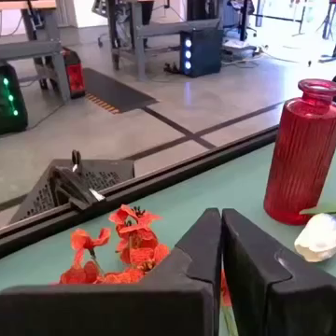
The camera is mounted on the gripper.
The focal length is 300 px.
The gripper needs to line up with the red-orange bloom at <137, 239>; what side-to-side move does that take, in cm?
Left 4.9 centimetres
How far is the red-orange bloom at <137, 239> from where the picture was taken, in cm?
~21.0 centimetres
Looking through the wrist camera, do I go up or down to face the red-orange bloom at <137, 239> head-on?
Down
